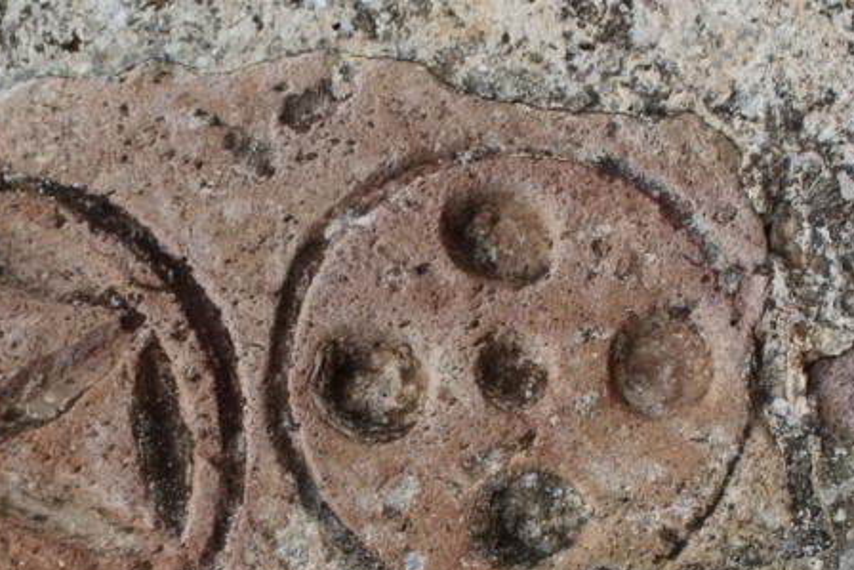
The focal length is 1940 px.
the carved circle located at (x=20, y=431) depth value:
35.6in
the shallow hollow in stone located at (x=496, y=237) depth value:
36.2in
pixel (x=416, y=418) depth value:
35.8in
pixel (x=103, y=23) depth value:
36.1in
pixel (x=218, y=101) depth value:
35.9in
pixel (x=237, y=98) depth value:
35.9in
